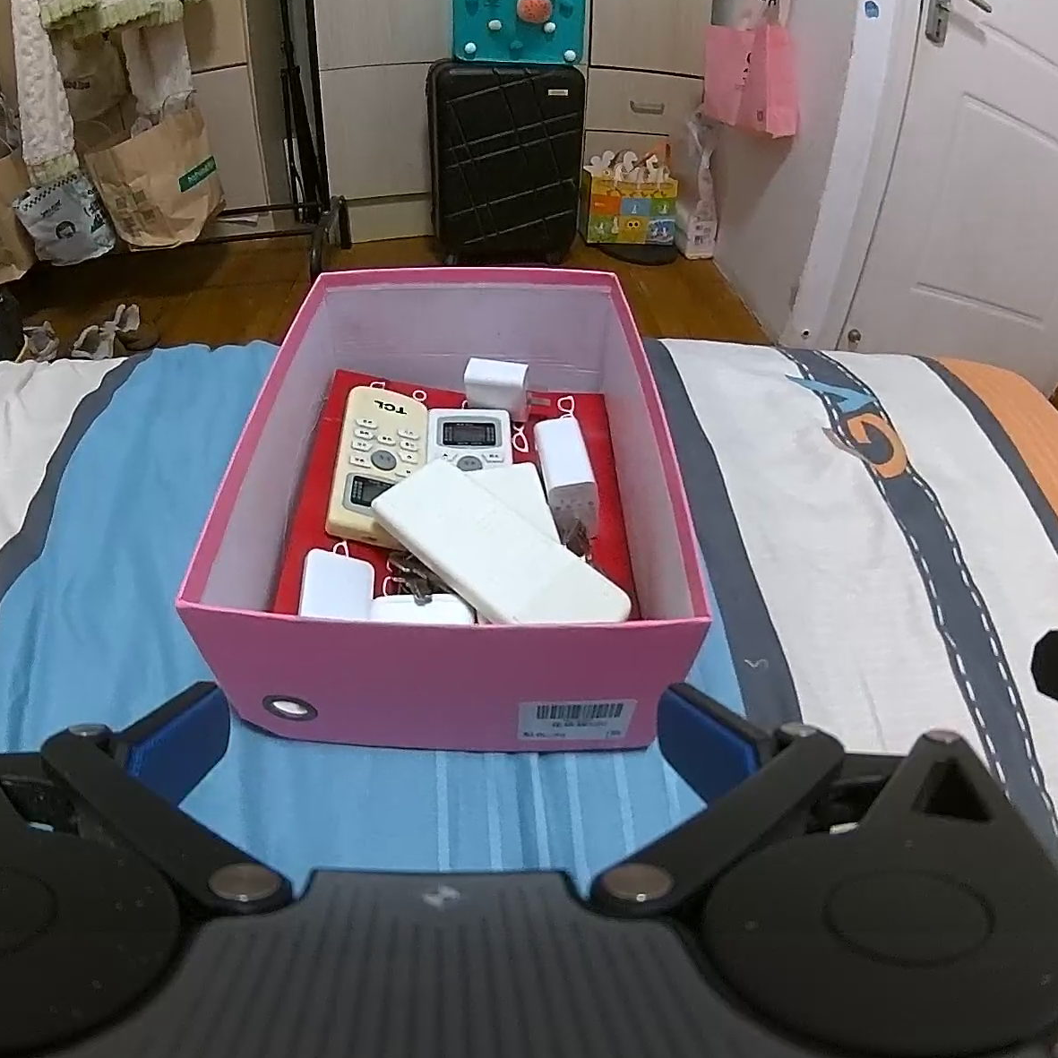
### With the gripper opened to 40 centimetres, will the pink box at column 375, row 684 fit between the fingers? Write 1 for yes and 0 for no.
1

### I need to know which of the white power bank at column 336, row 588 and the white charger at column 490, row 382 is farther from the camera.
The white charger.

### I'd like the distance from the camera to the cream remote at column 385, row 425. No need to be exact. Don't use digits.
Forty-three centimetres.

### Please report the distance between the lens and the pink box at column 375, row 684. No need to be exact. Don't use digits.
Twenty-seven centimetres.

